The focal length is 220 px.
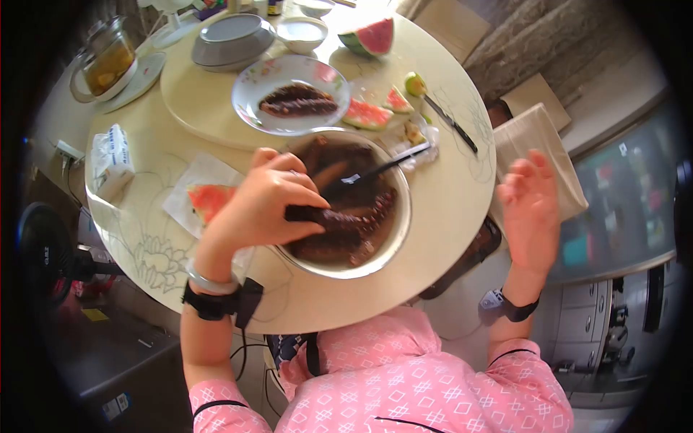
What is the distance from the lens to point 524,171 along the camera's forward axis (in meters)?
0.17

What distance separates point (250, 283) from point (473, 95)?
0.80 metres

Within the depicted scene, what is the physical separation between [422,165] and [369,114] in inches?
6.03

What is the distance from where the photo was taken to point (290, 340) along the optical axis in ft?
1.33

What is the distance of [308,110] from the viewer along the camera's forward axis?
0.32 m

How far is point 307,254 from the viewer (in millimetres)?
260

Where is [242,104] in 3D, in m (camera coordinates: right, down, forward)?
(-0.178, -0.172, 0.287)

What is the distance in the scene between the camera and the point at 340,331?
0.38 meters

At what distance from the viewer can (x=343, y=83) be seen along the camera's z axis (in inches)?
13.61

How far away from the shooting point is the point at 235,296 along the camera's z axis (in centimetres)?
22.9

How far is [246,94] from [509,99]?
157.1 cm

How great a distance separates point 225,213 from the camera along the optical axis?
0.20 metres

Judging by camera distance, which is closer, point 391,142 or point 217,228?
point 217,228

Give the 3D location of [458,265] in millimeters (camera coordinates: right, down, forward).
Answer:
(379, 193, 729)

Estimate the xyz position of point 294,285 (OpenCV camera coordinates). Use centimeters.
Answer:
(-9.0, 10.8, 30.8)

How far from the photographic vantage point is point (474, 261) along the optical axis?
77.3 centimetres

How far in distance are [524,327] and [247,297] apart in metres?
0.41

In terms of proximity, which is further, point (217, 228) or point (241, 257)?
point (241, 257)

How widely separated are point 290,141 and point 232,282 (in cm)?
19.6

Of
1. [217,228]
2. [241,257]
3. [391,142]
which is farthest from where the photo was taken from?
[391,142]

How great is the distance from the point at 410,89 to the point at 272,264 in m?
0.44

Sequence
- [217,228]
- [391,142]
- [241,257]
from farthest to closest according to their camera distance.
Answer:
1. [391,142]
2. [241,257]
3. [217,228]
